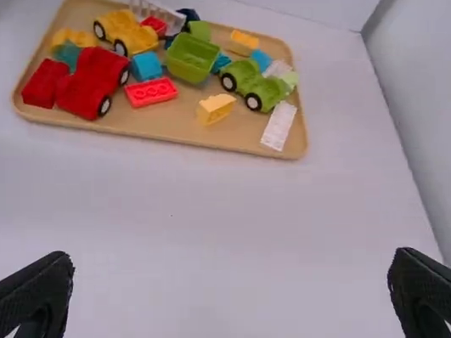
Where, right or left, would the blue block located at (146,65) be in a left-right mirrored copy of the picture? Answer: right
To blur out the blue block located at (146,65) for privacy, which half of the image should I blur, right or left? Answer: left
